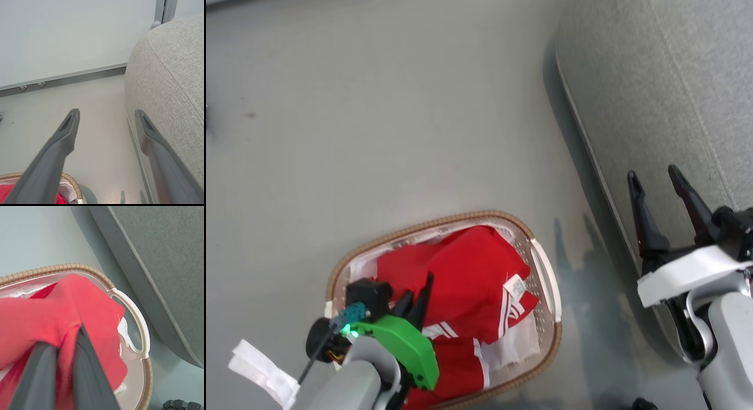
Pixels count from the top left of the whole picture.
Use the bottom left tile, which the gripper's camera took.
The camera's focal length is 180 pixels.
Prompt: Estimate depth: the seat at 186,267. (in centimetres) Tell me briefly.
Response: The range from the camera to the seat at 186,267 is 33.7 centimetres.

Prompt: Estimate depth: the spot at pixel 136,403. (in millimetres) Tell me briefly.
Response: The spot at pixel 136,403 is at a depth of 266 millimetres.

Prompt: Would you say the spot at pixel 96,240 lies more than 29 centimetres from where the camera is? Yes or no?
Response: yes

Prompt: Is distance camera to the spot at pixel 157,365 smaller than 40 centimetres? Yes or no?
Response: no

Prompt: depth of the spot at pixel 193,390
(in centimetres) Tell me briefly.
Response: From the lens, the spot at pixel 193,390 is about 58.1 centimetres away.

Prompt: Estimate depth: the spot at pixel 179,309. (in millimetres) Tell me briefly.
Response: The spot at pixel 179,309 lies at roughly 384 millimetres from the camera.

